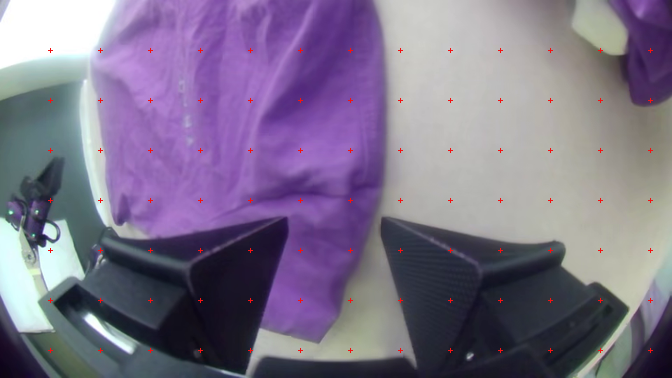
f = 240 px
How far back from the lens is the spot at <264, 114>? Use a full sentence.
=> The scene depth at the spot at <264, 114> is 119 millimeters.
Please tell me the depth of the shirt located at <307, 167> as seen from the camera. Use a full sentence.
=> The shirt located at <307, 167> lies at roughly 113 millimeters from the camera.
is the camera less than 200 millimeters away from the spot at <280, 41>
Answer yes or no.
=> Yes
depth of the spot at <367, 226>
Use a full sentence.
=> Seen from the camera, the spot at <367, 226> lies at a depth of 119 millimeters.
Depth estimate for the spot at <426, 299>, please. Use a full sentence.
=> The scene depth at the spot at <426, 299> is 63 millimeters.
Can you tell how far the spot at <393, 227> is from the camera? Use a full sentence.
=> The scene depth at the spot at <393, 227> is 94 millimeters.
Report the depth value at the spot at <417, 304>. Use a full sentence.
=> The camera is separated from the spot at <417, 304> by 69 millimeters.
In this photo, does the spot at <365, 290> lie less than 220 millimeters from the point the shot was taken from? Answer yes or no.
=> Yes
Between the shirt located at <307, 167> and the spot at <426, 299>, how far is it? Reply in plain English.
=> Straight-line distance, the spot at <426, 299> to the shirt located at <307, 167>: 77 millimeters.
